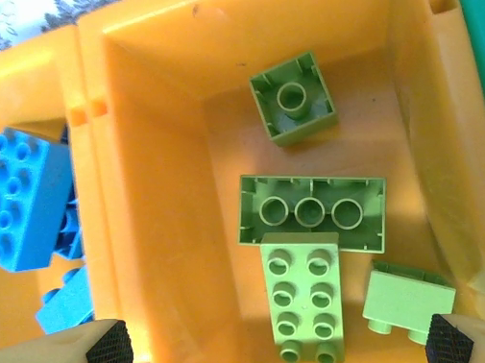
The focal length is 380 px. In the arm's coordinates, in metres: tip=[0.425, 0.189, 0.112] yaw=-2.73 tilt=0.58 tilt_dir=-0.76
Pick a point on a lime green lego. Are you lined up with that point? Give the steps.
Lime green lego: at (301, 261)
Where the gripper would land: (315, 293)
Offset right in the image ≈ -0.006 m
Offset up in the image ≈ 0.012 m
Image right, in the arm's axes = (cos(yaw), sin(yaw)) = (cos(-2.73), sin(-2.73)) = (-0.916, -0.400)
Image up, in the arm's axes = (-sin(yaw), cos(yaw)) = (0.400, -0.916)
Move = offset right · image right + offset up · image up = -0.006 · (-0.916, -0.400) + 0.012 · (0.400, -0.916) = (0.010, -0.009) m
New position = tip + move = (0.425, 0.189) + (0.010, -0.009) = (0.435, 0.180) m
Distance to move = √(0.010² + (-0.009)²) = 0.013 m
Lined up (within 0.02 m)? 0.013 < 0.02, so yes
